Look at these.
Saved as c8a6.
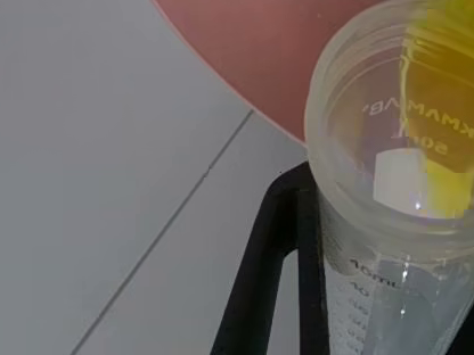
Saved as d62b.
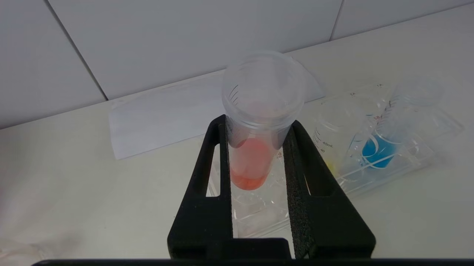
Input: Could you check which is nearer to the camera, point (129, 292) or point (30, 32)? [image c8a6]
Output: point (30, 32)
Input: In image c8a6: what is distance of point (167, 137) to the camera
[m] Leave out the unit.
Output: 0.400
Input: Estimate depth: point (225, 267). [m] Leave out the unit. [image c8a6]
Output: 0.494
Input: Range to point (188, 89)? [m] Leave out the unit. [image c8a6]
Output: 0.398
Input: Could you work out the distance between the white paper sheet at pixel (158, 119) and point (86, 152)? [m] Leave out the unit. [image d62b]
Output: 0.099
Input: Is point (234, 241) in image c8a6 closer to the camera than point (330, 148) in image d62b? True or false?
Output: False.
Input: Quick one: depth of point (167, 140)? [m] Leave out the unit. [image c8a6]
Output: 0.401
